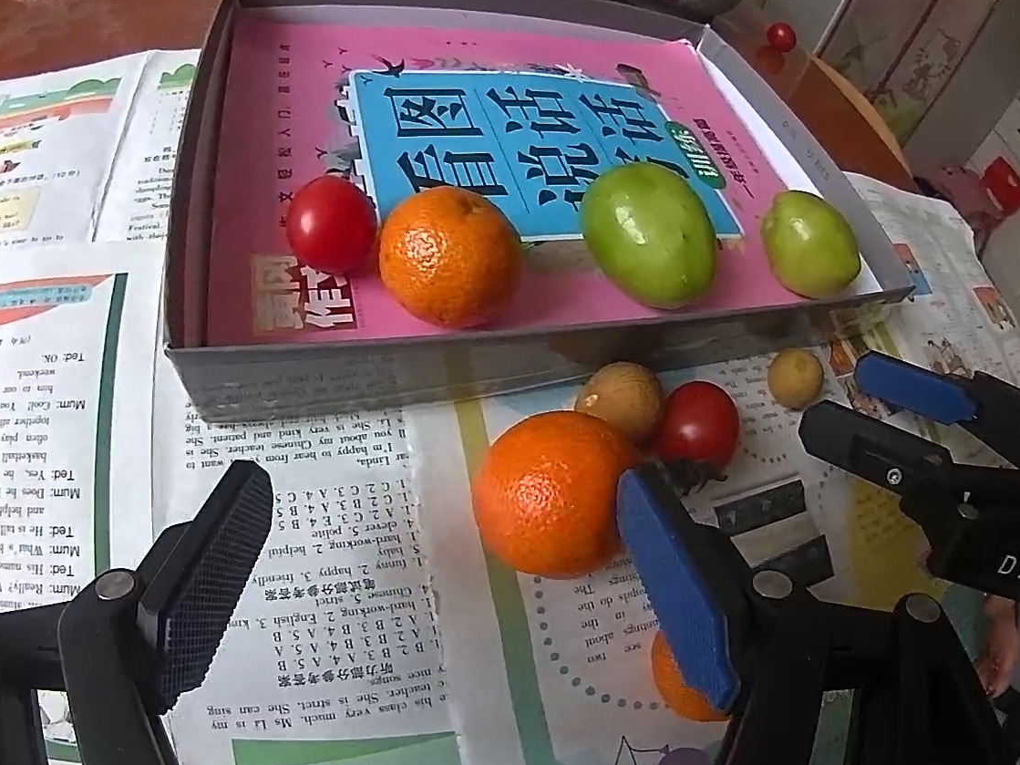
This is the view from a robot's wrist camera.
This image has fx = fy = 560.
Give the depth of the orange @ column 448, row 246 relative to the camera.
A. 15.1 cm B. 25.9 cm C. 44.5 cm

A

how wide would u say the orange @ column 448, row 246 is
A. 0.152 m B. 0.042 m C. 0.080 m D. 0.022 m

B

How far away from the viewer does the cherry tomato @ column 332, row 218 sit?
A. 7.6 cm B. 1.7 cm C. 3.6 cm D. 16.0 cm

D

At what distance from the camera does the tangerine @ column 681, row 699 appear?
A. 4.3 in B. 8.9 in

A

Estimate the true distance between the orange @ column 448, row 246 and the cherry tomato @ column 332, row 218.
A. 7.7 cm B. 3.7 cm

B

